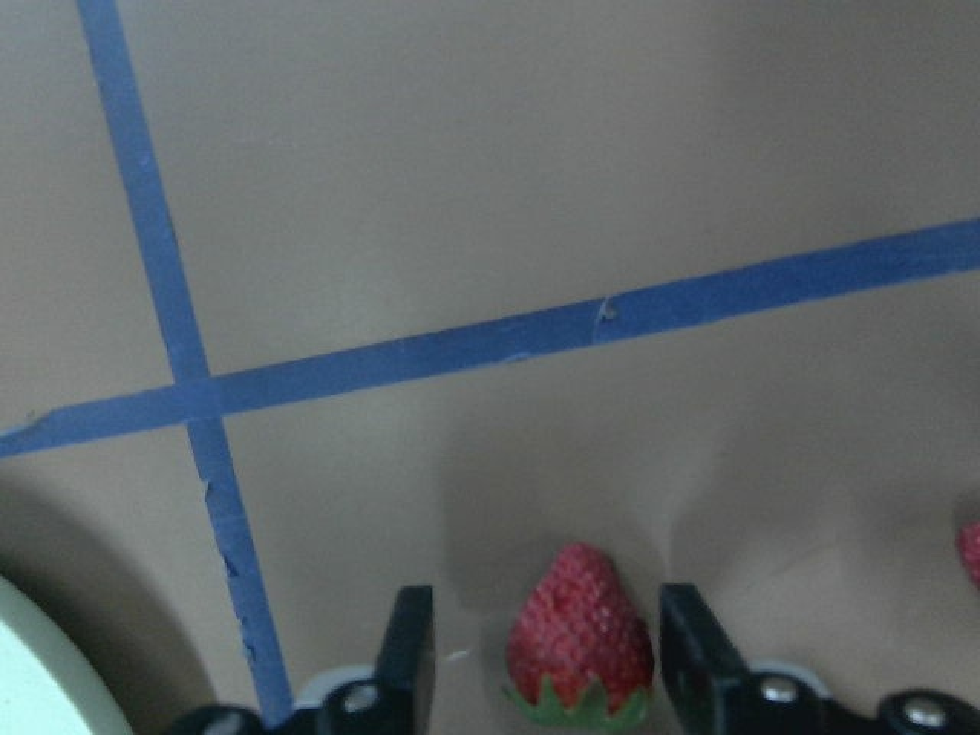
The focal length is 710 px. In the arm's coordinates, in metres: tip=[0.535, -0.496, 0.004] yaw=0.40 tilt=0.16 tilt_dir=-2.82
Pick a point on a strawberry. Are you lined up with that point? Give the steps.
Strawberry: pixel (579, 651)
Where the gripper would land: (546, 625)
Error right in the image: about 0.008 m
Error up in the image: about 0.004 m
Image right, in the arm's axes = (cos(yaw), sin(yaw)) = (cos(0.40), sin(0.40)) = (0.921, 0.389)
Image up, in the arm's axes = (-sin(yaw), cos(yaw)) = (-0.389, 0.921)
Move = error right * image right + error up * image up = 0.008 * (0.921, 0.389) + 0.004 * (-0.389, 0.921) = (0.006, 0.007) m
Goal = tip + move = (0.535, -0.496) + (0.006, 0.007) = (0.541, -0.489) m
Distance to move = sqrt(0.006^2 + 0.007^2) = 0.009 m
Lined up (within 0.02 m)? 0.009 < 0.02, so yes
